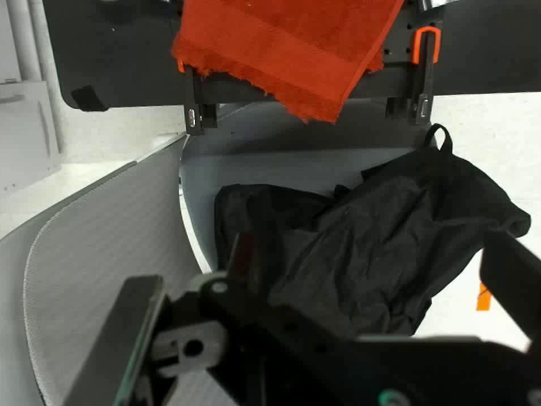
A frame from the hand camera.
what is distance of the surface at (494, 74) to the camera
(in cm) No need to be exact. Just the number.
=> 48
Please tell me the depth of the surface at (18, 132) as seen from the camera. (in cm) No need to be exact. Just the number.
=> 104
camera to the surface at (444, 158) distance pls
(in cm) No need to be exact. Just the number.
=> 63
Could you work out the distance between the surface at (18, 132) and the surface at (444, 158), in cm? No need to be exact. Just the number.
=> 97
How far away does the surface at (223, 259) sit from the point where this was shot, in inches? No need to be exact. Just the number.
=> 29
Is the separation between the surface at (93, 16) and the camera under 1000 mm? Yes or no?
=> yes
